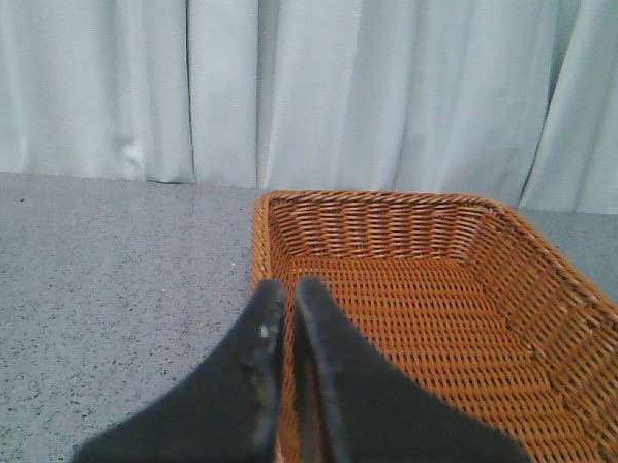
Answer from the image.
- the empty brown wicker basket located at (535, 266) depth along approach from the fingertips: 26 centimetres
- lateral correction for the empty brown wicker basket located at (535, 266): right
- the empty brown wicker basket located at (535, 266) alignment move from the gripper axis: 20 centimetres right, then 12 centimetres down
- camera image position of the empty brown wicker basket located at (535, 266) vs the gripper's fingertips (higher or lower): higher
